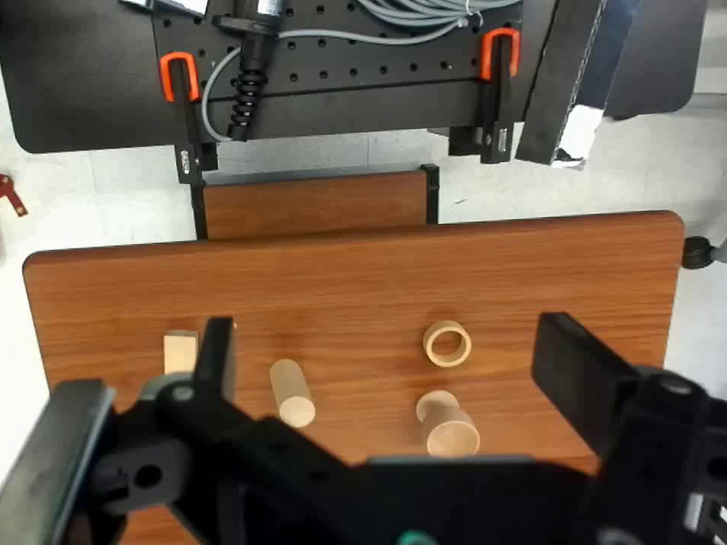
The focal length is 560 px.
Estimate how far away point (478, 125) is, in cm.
51.0
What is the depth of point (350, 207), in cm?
119.6
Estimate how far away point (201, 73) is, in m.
0.485
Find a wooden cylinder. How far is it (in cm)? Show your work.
Position in the image: (449, 432)
Opposite edges: (422, 435), (469, 416)
Size in the image = sqrt((469 - 422)^2 + (435 - 416)^2) = 51 px
Physical size ≈ 4.6 cm
Depth = focal length * physical size / size in the image = 560 * 4.6 / 51 = 50.5 cm
